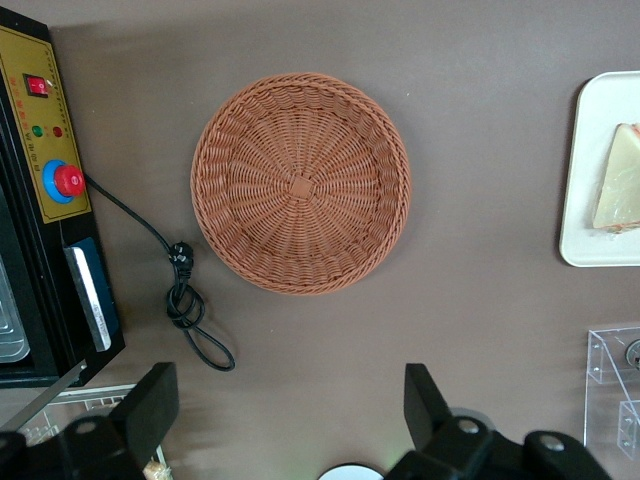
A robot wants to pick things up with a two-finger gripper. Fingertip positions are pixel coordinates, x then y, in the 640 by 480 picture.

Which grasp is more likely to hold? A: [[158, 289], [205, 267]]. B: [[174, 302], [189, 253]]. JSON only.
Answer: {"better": "A", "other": "too_narrow"}

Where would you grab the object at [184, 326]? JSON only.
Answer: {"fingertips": [[159, 300], [208, 289]]}

